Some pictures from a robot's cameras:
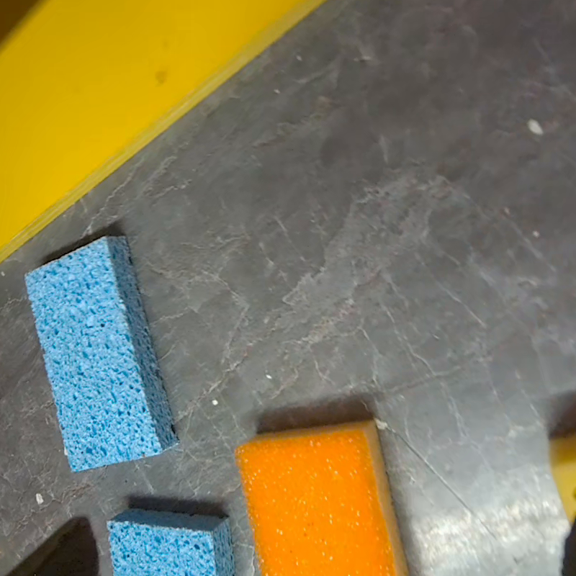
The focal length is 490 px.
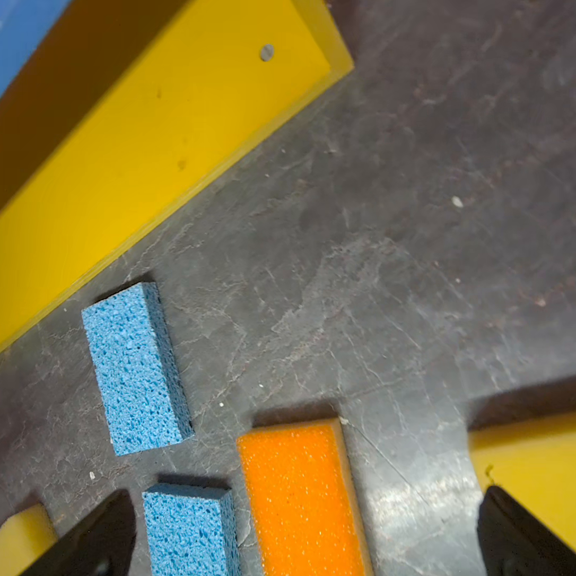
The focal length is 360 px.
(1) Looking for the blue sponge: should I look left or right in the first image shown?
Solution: left
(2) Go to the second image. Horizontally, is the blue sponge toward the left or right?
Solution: left
